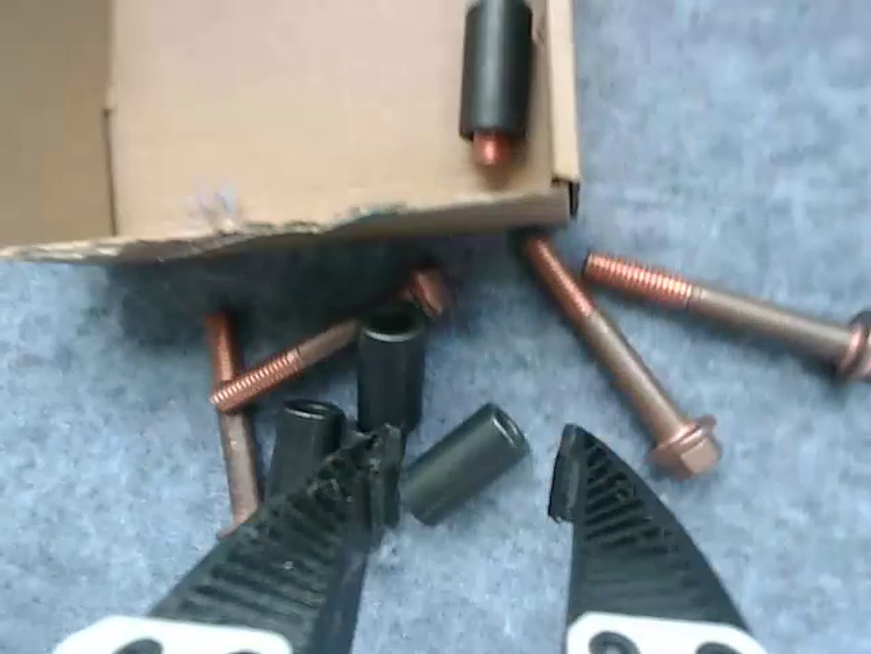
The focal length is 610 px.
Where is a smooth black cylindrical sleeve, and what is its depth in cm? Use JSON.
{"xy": [463, 466], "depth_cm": 15.9}
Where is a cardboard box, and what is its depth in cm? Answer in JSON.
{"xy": [327, 123], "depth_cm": 18.1}
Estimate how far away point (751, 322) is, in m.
0.15
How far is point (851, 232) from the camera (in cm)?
15.3
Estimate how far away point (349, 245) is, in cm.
18.1
